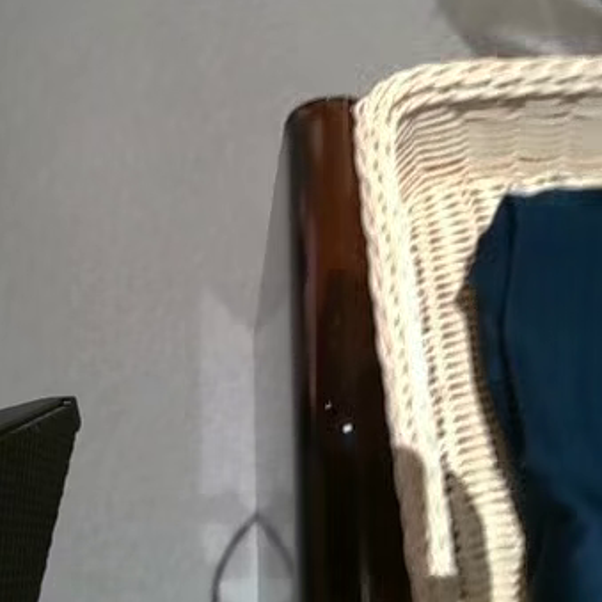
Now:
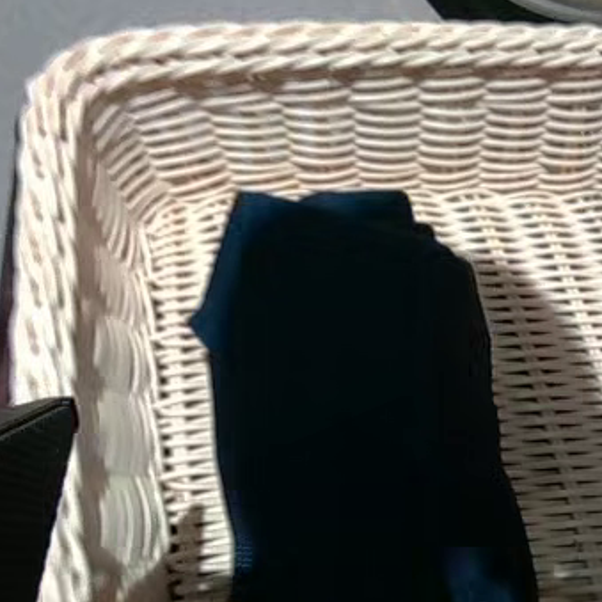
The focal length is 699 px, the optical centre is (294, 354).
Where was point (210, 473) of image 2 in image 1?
[464, 383]
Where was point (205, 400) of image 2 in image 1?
[457, 332]
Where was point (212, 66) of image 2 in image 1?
[480, 93]
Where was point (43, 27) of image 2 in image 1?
out of view
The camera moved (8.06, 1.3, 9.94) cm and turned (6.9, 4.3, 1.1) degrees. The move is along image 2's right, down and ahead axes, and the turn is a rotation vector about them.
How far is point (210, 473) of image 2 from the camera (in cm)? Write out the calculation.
Same point in image 1: (464, 383)
Lens distortion: small
Without the rotation = (464, 383) rotated by (-6.9, -4.3, -1.1) degrees = (412, 464)
Shift in x = 412 - 210 = 202 px
Pixels from centre = 412 - 294 = 118 px
Depth = (focal length × move right - pixels from centre × move ahead) / shift = (699 × 8.06 - 118 × 9.94) / 202 = (5633.94 - 1172.92) / 202 = 4461.02 / 202 = 22.1 cm
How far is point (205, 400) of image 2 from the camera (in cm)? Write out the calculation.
Same point in image 1: (457, 332)
Lens distortion: small
Without the rotation = (457, 332) rotated by (-6.9, -4.3, -1.1) degrees = (403, 413)
Shift in x = 403 - 205 = 198 px
Pixels from centre = 403 - 294 = 109 px
Depth = (focal length × move right - pixels from centre × move ahead) / shift = (699 × 8.06 - 109 × 9.94) / 198 = (5633.94 - 1083.46) / 198 = 4550.48 / 198 = 23.0 cm
